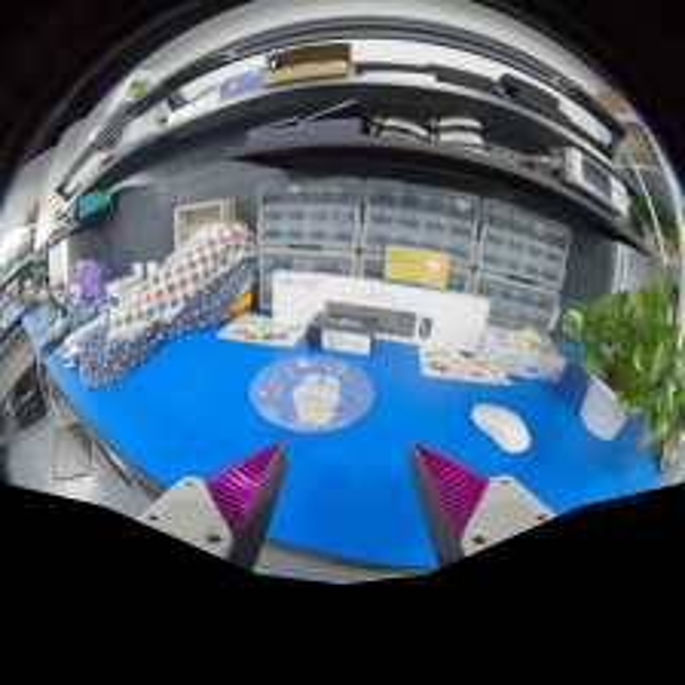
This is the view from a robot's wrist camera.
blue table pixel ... (x=215, y=414)
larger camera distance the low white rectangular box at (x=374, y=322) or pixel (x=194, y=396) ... The low white rectangular box at (x=374, y=322).
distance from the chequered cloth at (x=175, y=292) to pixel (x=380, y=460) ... 60.5 centimeters.
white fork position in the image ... Not in the image.
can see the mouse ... Yes.
